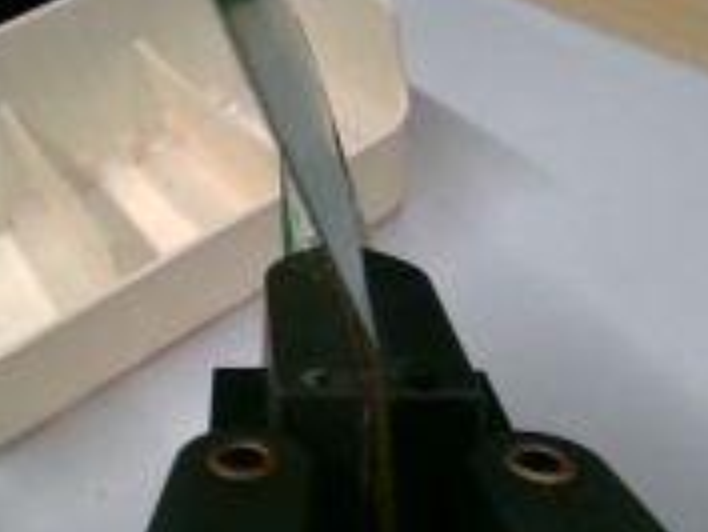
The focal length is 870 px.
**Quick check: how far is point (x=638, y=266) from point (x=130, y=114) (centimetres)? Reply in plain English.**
Somewhere around 24.1 cm.

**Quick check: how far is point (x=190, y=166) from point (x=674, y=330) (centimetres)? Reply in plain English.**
Somewhere around 22.8 cm.

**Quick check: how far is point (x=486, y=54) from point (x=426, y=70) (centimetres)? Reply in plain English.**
Somewhere around 3.2 cm.

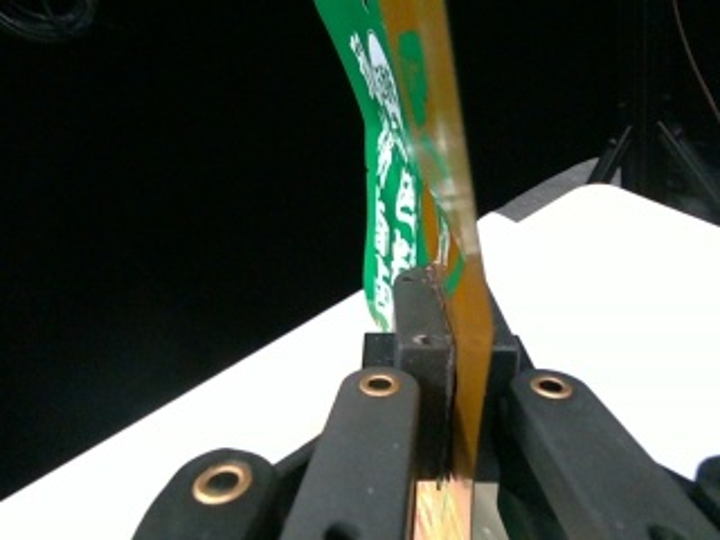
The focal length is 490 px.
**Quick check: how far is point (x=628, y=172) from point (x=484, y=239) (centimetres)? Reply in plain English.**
Somewhere around 101.9 cm.

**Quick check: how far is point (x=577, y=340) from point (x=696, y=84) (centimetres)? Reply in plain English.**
Somewhere around 107.5 cm.

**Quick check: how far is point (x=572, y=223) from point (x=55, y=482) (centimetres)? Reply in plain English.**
Somewhere around 42.7 cm.

